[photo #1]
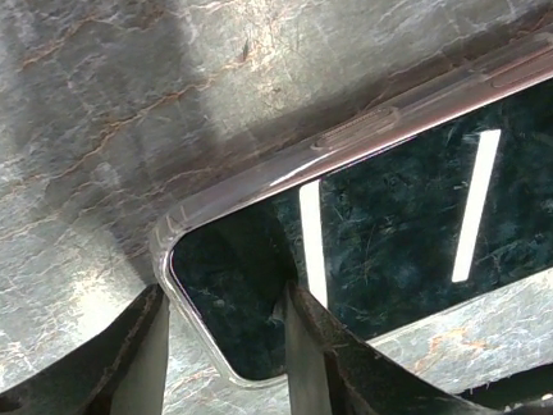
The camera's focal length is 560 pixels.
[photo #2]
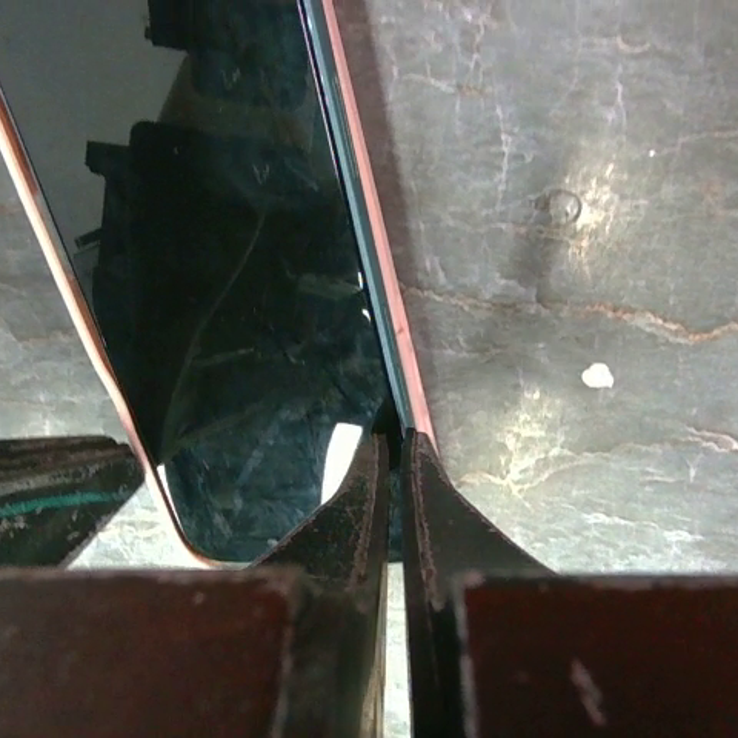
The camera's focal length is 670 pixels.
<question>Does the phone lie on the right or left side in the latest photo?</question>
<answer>Left</answer>
